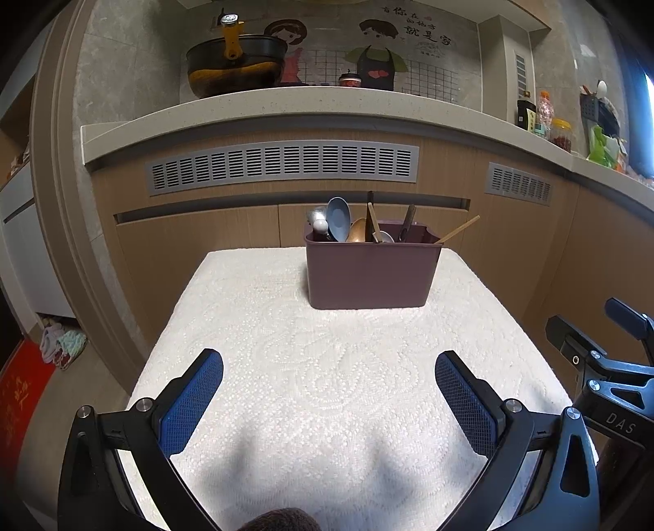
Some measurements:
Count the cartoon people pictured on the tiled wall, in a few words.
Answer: Two cartoon people
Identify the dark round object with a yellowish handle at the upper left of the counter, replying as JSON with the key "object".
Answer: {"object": "cooking pan"}
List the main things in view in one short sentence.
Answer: In view are a maroon container of utensils, a white-covered table, a pan, some bottles and jars on a counter, wooden cabinets and metal vents.
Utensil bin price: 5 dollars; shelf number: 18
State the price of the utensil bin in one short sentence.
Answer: The utensil bin costs 5 dollars.
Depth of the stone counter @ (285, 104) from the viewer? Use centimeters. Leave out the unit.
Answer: 35.8
